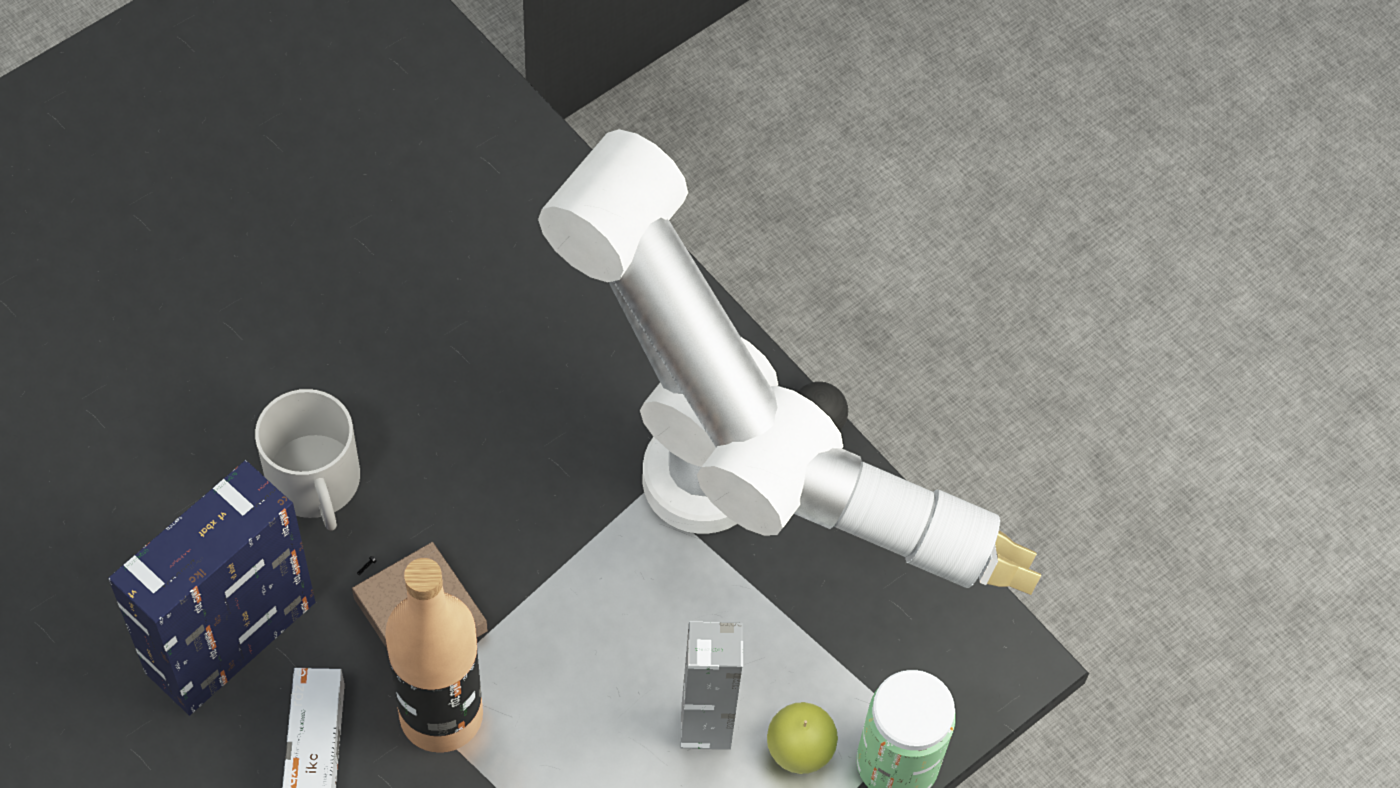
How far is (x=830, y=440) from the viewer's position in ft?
7.07

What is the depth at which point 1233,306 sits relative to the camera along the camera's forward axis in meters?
3.37

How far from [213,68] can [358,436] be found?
0.47m

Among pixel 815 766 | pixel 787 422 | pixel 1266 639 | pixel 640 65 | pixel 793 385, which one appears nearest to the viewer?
pixel 787 422

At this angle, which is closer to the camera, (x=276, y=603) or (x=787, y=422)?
(x=787, y=422)

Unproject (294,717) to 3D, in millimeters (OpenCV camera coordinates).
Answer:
(-362, 289, 2278)

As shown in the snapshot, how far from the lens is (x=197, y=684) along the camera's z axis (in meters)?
2.28

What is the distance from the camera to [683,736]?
229.1 cm

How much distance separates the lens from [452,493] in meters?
2.43

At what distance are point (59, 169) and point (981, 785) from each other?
4.213ft

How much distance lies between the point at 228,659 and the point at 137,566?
0.18 meters

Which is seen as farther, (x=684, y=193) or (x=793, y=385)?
(x=793, y=385)

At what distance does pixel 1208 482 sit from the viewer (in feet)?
10.64

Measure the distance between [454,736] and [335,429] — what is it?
33.7 cm

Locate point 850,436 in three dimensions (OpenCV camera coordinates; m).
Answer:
(0.146, 0.041, 2.481)

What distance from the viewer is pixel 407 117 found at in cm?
264.0

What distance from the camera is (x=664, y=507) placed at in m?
2.40

